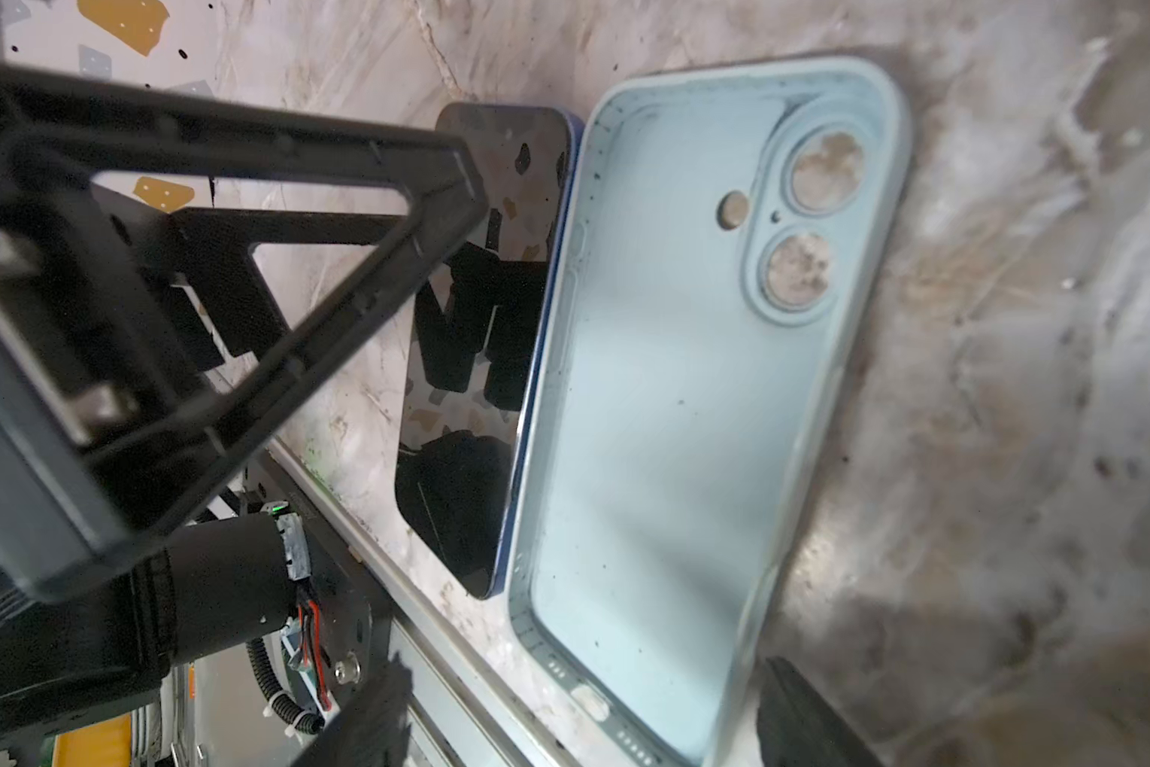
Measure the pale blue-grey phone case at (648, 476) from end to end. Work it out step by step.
Physical span ~ 15.1 cm
Opposite edges: (581, 704), (771, 63)
Span in pixels = sqrt((771 - 581)**2 + (704 - 63)**2) = 669 px
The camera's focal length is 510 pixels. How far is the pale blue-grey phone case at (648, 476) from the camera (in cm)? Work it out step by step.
Distance = focal length * physical span / span in pixels = 510 * 15.1 / 669 = 11.5 cm
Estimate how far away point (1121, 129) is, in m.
0.072
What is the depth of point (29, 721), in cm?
18.9
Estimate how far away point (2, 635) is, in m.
0.183
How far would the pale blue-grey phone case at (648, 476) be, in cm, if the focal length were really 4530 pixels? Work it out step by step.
Distance = focal length * physical span / span in pixels = 4530 * 15.1 / 669 = 102.2 cm
